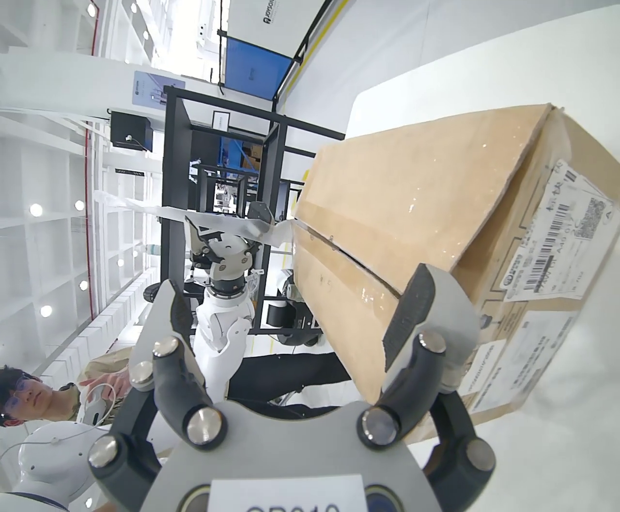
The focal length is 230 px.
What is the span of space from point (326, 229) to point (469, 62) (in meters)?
0.31

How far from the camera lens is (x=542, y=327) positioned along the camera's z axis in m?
0.17

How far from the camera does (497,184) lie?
0.371 feet

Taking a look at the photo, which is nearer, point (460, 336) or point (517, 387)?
point (460, 336)

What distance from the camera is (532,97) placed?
0.22 metres

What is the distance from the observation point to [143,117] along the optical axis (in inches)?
123.06

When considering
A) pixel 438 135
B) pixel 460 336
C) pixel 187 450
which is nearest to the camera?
pixel 187 450

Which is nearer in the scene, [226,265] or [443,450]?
[443,450]

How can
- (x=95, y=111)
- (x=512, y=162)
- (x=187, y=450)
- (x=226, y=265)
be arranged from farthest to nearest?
1. (x=95, y=111)
2. (x=226, y=265)
3. (x=512, y=162)
4. (x=187, y=450)

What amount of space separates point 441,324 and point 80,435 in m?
0.59

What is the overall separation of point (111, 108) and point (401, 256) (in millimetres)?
4336

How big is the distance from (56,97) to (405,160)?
4.68 m

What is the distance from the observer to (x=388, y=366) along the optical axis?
7.8cm

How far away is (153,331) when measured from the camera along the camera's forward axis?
0.09 m

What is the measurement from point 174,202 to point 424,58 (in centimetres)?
141.6

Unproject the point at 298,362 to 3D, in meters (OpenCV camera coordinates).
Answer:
(-0.017, 0.466, 0.994)

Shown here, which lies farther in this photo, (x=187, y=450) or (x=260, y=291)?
(x=260, y=291)

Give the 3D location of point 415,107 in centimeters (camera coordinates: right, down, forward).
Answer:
(19.9, -25.4, 39.2)

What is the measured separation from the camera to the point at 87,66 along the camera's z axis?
2742mm

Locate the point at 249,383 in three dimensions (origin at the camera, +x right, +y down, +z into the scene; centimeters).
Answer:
(-20.0, 49.6, 88.5)

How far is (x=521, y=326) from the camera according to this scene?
0.519ft

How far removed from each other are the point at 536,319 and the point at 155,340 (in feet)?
0.79

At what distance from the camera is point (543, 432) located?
19.2cm
